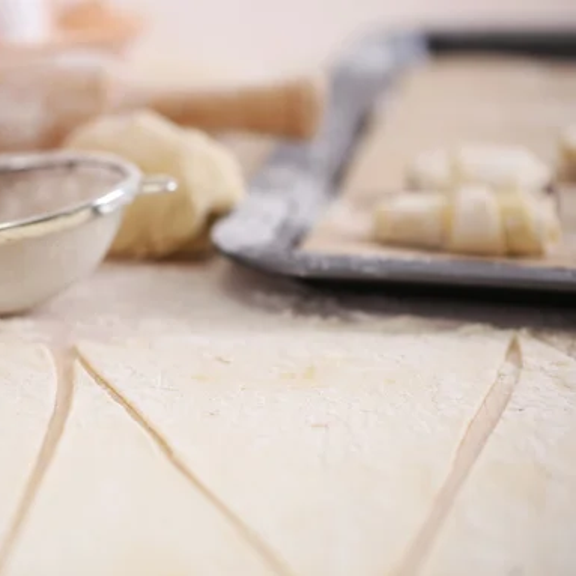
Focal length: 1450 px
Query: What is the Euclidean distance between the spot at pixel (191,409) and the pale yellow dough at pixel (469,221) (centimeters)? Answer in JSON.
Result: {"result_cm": 16.1}
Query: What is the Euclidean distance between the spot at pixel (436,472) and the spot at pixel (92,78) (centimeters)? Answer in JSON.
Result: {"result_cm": 30.0}
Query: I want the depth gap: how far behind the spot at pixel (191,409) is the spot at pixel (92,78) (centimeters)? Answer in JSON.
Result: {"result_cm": 20.3}
